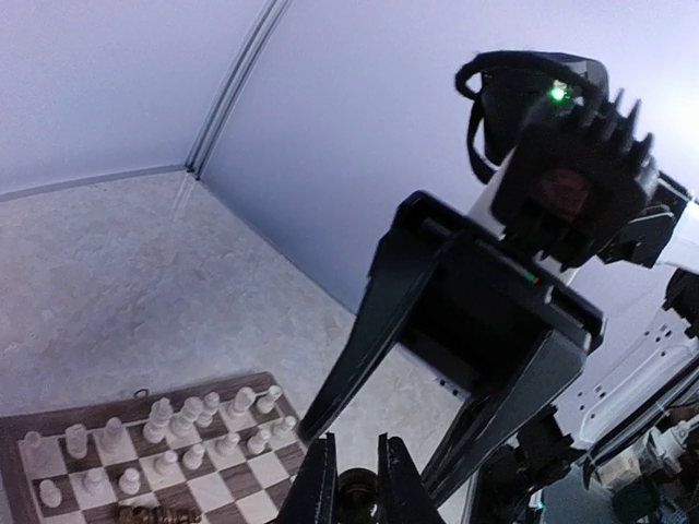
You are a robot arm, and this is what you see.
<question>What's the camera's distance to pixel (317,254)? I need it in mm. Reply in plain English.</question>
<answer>Along the camera's viewing axis, pixel (317,254) is 720 millimeters out.</answer>
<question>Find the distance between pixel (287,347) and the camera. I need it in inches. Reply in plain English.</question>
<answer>In this image, the depth of pixel (287,347) is roughly 19.1 inches.</answer>
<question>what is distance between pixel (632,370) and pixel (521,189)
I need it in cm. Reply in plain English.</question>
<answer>The real-world distance between pixel (632,370) and pixel (521,189) is approximately 38.7 centimeters.</answer>
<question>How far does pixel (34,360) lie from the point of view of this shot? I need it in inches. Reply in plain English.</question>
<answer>Along the camera's viewing axis, pixel (34,360) is 10.4 inches out.</answer>
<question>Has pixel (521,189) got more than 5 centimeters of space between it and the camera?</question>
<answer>Yes.</answer>
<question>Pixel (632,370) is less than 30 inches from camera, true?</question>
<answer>Yes.</answer>
